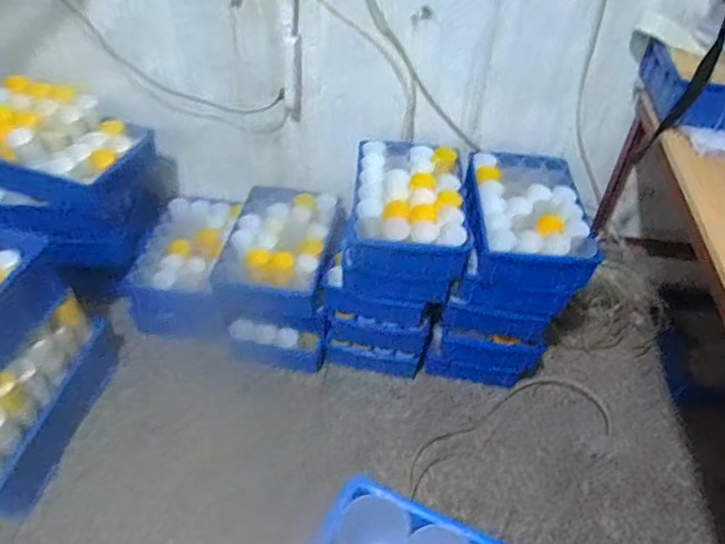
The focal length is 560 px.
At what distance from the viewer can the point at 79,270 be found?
63.07 inches

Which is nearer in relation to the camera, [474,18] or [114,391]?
[474,18]

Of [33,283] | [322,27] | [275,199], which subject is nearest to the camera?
[33,283]

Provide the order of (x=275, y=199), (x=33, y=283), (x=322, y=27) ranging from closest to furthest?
1. (x=33, y=283)
2. (x=322, y=27)
3. (x=275, y=199)

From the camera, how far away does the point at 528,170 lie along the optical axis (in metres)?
1.44

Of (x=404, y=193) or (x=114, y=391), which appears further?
(x=114, y=391)

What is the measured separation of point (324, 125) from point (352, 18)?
0.30 metres

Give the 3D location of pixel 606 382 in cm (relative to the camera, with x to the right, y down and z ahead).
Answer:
(69.8, 31.6, 157.2)

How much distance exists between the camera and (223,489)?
139.0 cm

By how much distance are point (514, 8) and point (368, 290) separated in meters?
0.78

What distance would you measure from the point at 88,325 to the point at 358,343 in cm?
68.6

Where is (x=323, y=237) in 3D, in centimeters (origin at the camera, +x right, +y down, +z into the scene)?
(-10.8, -9.8, 162.0)

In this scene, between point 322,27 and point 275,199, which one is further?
point 275,199

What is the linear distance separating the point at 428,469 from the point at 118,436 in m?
0.78

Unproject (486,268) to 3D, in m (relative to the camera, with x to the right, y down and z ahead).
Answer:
(0.299, -0.009, 1.345)

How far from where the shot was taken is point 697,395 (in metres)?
1.63

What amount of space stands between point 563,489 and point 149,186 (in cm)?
150.4

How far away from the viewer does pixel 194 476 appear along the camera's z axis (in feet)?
4.62

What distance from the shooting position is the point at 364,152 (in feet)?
4.89

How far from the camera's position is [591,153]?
151.4 centimetres

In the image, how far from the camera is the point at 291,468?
1.43 meters

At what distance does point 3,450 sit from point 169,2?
3.756 ft

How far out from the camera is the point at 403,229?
127.3 centimetres
